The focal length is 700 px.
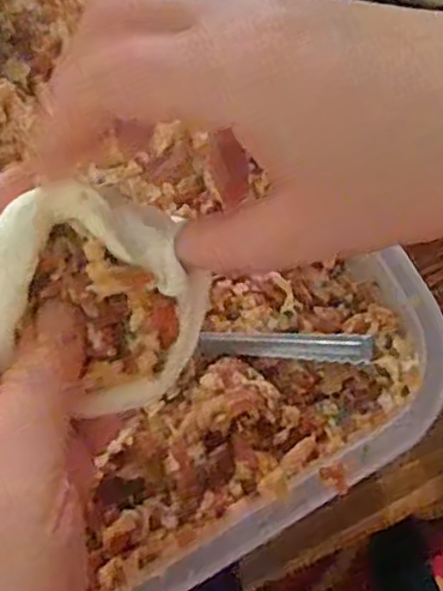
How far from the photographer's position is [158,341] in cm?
21.2

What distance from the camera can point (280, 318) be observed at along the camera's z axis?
0.304 meters

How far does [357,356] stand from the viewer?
0.286 metres

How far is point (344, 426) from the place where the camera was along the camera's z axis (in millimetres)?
286

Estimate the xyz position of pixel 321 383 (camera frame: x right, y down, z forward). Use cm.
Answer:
(4.3, 3.6, 29.9)

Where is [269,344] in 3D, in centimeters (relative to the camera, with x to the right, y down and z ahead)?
(2.1, 2.0, 29.6)

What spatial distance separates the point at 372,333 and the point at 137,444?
0.352 feet

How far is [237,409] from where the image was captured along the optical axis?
29.2 centimetres

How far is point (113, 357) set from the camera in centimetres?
21.5

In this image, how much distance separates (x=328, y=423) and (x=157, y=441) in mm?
72

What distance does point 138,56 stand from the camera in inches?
6.31

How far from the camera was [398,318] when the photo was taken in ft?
0.927

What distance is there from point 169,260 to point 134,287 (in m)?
0.012

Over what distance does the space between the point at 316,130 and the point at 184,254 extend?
0.056 metres

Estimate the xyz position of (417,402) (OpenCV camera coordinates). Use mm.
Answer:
(74, 39, 261)

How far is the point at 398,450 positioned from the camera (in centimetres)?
25.9
